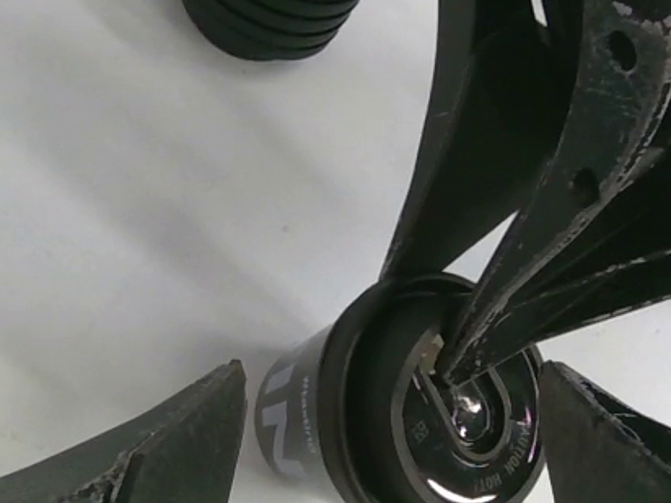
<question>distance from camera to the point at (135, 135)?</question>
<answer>29.6 cm</answer>
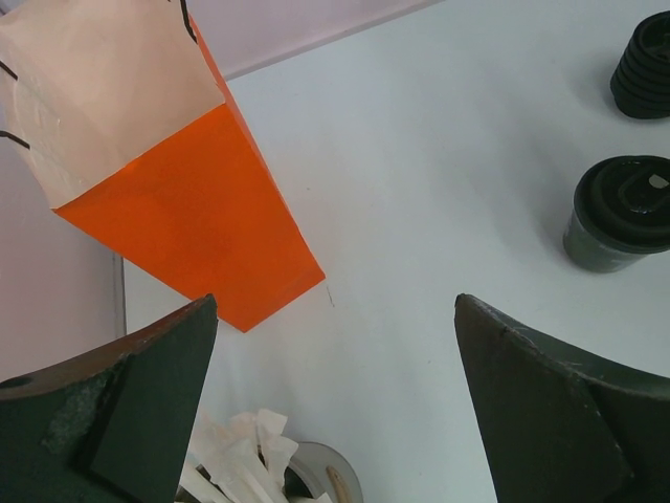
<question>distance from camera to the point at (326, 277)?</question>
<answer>45.4 cm</answer>
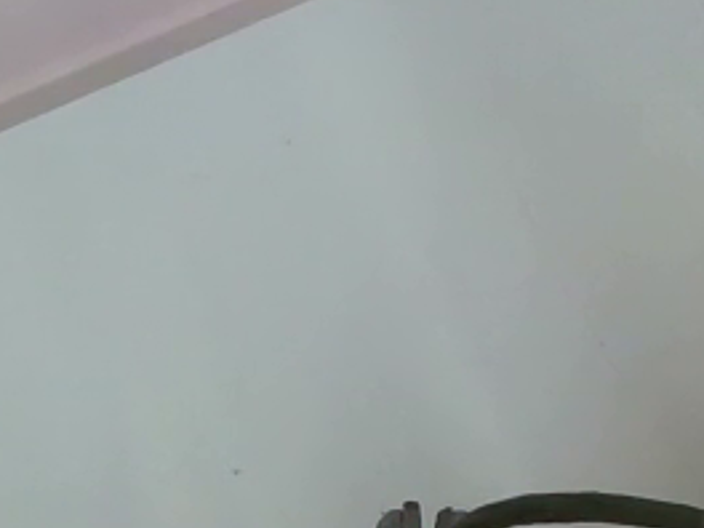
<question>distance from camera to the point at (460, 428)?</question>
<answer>44.9 cm</answer>
